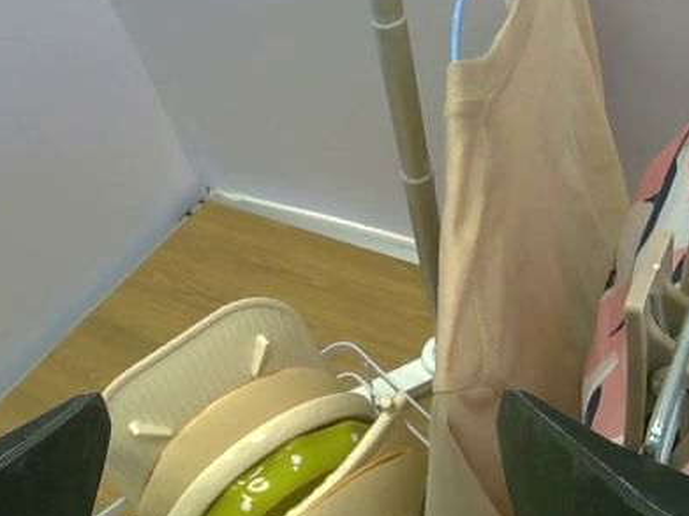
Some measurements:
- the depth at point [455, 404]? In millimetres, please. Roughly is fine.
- around 272 mm
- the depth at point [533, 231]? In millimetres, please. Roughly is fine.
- around 354 mm
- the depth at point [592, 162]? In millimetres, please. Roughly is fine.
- around 421 mm
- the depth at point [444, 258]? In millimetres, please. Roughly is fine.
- around 286 mm
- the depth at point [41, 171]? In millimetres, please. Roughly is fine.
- around 880 mm
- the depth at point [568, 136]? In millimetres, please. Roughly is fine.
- around 403 mm
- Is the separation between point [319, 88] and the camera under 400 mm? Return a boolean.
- false
